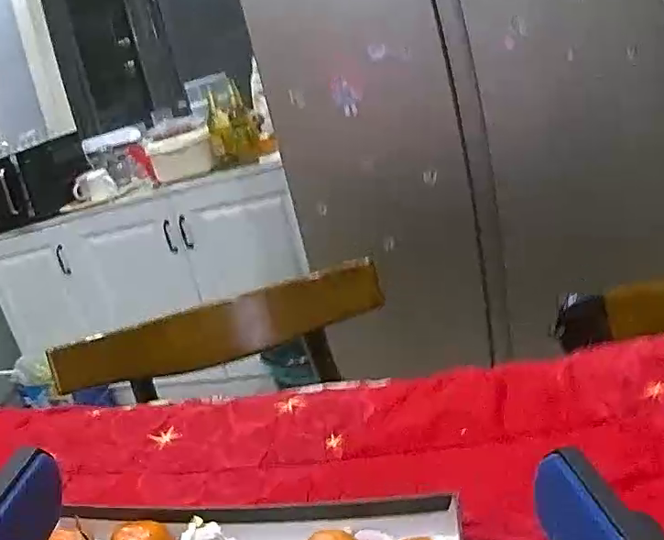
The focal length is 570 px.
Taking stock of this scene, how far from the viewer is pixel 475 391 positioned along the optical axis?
473 millimetres

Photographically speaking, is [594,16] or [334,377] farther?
[594,16]

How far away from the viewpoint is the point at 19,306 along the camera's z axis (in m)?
1.949

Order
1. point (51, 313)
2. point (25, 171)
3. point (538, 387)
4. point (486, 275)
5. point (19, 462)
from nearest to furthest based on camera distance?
point (19, 462) → point (538, 387) → point (486, 275) → point (25, 171) → point (51, 313)

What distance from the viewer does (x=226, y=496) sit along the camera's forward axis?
1.383ft

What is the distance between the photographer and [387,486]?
0.400 meters

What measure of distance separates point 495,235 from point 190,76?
1.346m

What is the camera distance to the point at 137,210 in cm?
174.4

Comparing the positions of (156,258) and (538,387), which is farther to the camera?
(156,258)

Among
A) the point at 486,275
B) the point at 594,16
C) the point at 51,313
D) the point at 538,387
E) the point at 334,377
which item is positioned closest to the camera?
the point at 538,387

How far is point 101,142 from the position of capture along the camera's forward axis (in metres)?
2.004

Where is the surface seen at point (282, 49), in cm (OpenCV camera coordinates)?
(-9.8, -45.8, 111.2)

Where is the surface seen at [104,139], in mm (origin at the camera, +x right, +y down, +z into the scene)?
(-864, -506, 2008)

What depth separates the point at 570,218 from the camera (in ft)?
3.811

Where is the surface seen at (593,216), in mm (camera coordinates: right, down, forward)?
(579, -119, 1152)

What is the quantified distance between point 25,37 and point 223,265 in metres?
1.299

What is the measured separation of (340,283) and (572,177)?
25.50 inches

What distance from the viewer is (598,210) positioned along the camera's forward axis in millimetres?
1143

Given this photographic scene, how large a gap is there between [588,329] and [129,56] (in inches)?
78.85

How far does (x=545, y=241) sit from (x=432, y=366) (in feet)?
1.338

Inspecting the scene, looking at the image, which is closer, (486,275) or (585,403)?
(585,403)

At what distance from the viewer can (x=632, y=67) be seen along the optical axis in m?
1.016

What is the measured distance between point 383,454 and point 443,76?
872 mm
